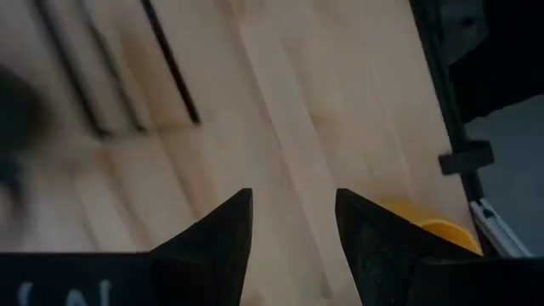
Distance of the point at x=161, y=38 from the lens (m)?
Around 0.332 m.
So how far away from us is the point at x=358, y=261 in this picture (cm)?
Estimated at 8.5 cm.
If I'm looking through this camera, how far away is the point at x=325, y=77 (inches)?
That's 13.1 in.
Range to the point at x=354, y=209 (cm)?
Roughly 8.6 cm.
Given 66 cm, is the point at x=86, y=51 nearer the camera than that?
Yep
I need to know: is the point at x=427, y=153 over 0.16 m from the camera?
Yep
